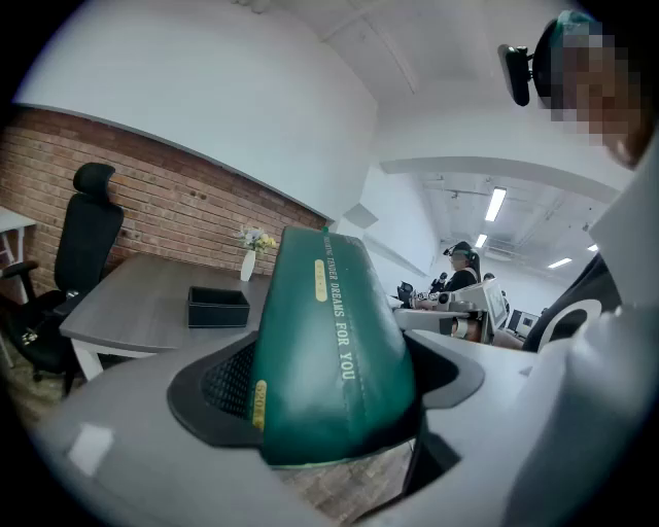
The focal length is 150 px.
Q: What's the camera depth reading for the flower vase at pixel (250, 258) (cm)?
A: around 90.7cm
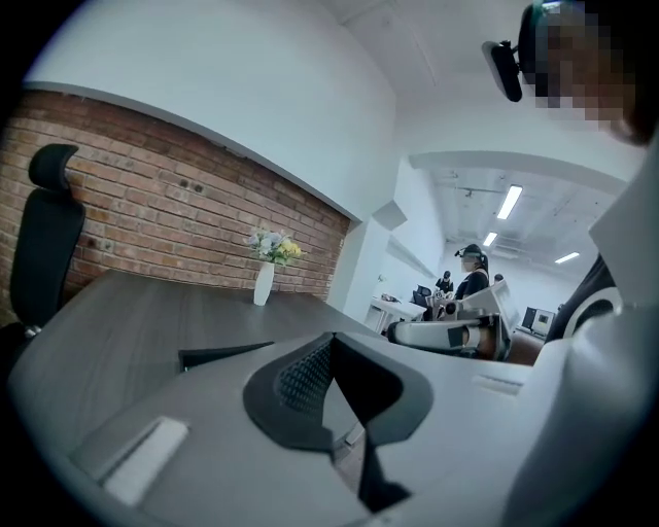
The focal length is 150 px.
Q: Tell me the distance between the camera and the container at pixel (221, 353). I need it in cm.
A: around 22.1cm
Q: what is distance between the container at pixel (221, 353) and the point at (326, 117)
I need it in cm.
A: around 116.5cm
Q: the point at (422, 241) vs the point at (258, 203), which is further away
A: the point at (422, 241)
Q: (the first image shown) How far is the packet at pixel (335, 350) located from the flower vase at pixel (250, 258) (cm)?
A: around 97.4cm
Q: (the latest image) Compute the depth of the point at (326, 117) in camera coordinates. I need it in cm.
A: around 72.9cm
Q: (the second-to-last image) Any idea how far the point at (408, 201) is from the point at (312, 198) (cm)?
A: around 190.7cm
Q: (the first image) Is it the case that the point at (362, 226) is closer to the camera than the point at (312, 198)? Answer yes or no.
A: no
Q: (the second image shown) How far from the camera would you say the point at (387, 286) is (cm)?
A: around 206.7cm
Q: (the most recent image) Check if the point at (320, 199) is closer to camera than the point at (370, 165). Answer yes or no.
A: yes
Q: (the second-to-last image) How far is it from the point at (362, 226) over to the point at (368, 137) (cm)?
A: around 100.7cm
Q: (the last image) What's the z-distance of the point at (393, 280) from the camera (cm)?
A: around 214.5cm
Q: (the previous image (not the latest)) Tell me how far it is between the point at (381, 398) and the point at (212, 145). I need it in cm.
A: around 113.6cm
